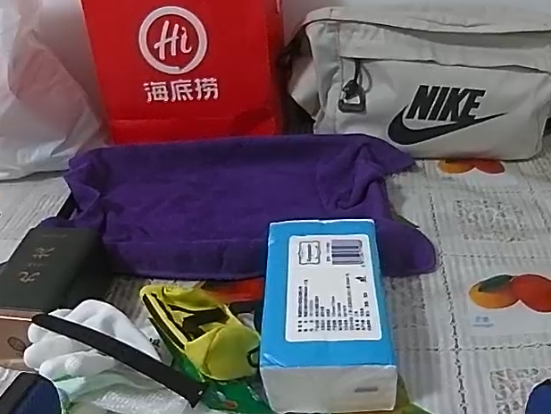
Question: The blue tissue pack seen at [324, 357]: how wide, in cm? A rough figure will do.
Answer: about 9 cm

Question: What distance is the grey Nike bag seen at [478, 82] from the camera at, in cm? A rough figure will do.
Answer: about 61 cm

Question: closer one? the purple cloth bag seen at [171, 207] / the blue tissue pack seen at [324, 357]
Answer: the blue tissue pack

